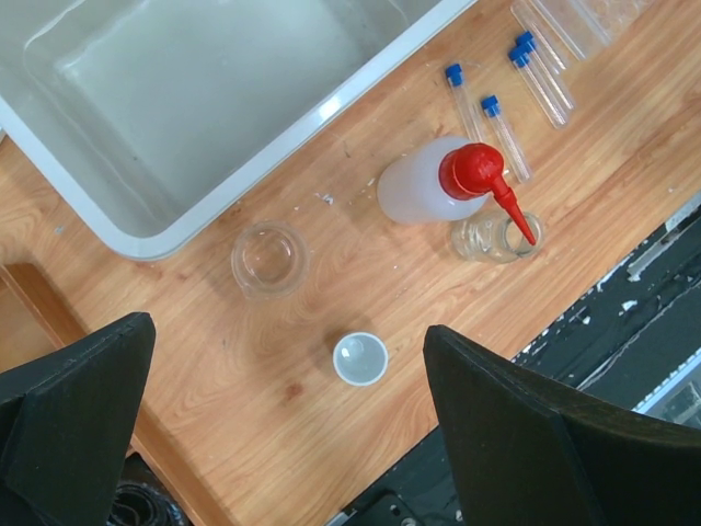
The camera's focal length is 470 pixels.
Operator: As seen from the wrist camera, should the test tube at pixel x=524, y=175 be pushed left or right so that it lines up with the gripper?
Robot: left
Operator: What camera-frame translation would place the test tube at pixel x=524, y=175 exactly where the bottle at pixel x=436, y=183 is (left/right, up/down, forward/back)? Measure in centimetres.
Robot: left 11.8 / down 2.8 / back 11.8
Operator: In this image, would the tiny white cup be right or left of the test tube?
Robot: left
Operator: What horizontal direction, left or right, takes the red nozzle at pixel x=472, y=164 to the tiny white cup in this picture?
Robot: left
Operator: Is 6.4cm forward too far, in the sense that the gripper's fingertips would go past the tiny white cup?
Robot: No.
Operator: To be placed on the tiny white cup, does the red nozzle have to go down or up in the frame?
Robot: down
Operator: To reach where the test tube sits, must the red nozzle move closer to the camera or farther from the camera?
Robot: farther
